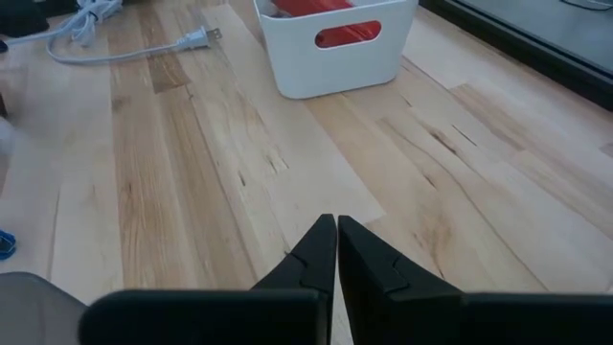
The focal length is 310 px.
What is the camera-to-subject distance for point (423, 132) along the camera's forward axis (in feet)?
0.876

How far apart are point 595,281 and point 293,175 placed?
7.83 inches

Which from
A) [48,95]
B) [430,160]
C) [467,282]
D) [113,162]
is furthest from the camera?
[48,95]

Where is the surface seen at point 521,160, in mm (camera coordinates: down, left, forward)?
(-12, -166, 242)

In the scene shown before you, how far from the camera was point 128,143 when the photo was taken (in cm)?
28.2

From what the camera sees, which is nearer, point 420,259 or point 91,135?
point 420,259

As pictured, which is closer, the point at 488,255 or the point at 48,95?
the point at 488,255

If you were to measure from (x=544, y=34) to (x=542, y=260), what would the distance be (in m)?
0.272

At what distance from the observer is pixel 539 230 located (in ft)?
0.665

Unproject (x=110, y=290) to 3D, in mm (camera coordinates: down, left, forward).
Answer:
(72, 123, 195)

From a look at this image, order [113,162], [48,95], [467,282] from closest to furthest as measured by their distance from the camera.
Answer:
[467,282]
[113,162]
[48,95]

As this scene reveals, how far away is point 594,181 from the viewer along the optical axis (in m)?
0.225

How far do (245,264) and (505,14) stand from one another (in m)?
0.405

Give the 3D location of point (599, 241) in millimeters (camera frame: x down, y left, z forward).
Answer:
(41, -183, 195)

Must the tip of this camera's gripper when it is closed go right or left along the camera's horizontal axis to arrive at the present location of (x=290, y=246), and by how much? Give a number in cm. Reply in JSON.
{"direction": "left", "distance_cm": 2.2}

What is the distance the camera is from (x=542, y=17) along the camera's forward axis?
1.185ft

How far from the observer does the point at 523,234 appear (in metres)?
0.202

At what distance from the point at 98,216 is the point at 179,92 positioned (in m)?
0.153

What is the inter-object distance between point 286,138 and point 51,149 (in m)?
0.216

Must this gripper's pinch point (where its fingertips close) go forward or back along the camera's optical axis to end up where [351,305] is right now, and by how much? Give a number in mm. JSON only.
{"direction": "back", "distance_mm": 25}

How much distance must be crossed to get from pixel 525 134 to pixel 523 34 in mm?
136

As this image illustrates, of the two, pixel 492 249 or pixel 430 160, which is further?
pixel 430 160

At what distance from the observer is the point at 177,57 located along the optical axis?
0.374 m

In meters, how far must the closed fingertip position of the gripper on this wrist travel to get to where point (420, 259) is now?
0.110

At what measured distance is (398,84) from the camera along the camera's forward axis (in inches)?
12.28

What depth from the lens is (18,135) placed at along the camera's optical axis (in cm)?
29.8

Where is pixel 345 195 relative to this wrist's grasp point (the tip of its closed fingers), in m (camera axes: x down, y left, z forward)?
(-0.004, -0.017, 0.121)
